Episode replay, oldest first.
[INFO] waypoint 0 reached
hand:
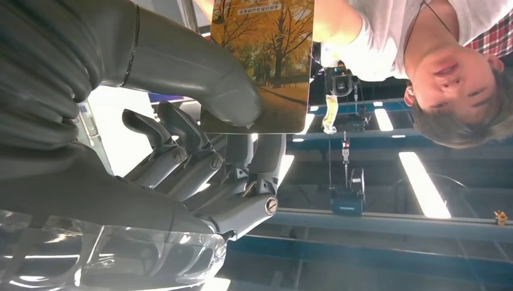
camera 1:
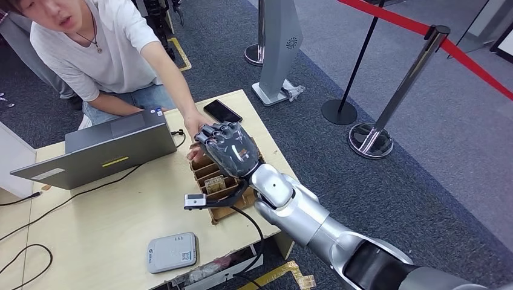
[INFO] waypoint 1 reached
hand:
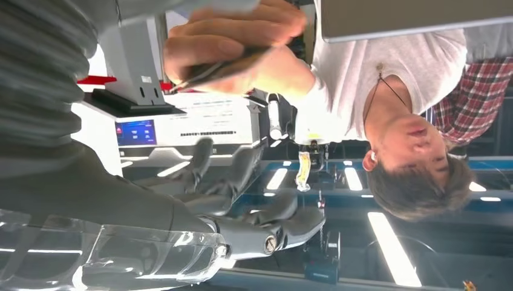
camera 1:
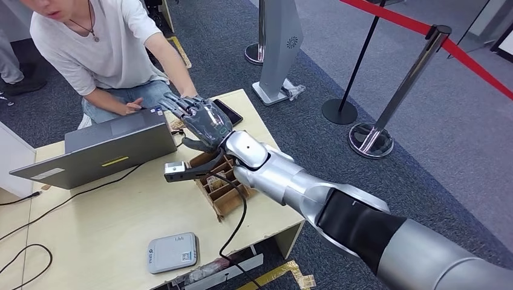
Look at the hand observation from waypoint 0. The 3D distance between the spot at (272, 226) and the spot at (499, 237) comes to 177 centimeters.
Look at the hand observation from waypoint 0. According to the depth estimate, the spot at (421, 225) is 211 centimeters from the camera.
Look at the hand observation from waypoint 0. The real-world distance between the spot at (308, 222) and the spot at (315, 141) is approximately 152 centimeters.
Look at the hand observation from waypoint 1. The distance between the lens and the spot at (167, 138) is 523 centimeters.
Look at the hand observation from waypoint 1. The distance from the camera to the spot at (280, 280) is 216 centimeters.
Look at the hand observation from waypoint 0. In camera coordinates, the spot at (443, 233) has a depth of 206 centimeters.
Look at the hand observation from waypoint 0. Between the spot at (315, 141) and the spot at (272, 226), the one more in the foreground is the spot at (272, 226).
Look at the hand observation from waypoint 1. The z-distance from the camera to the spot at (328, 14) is 18 centimeters.
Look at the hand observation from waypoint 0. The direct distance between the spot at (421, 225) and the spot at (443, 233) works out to 17 centimeters.
